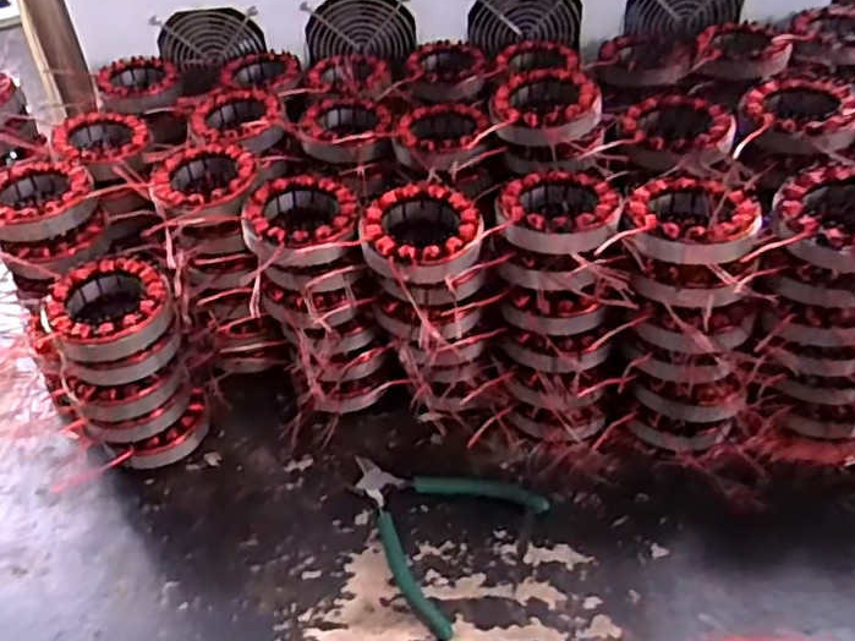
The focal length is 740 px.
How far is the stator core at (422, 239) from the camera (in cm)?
53.6
